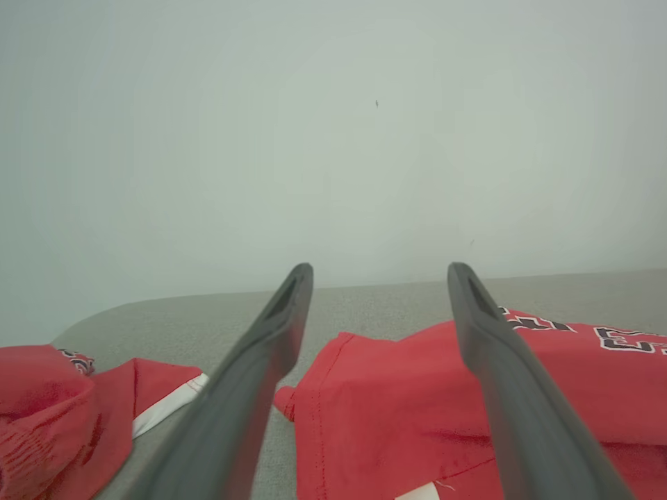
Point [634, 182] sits 57.9 cm from the camera.
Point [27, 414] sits 21.0 cm from the camera.
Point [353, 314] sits 40.5 cm from the camera.
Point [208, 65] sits 54.2 cm from the camera.
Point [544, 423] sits 5.6 cm from the camera.
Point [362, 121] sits 56.1 cm from the camera.
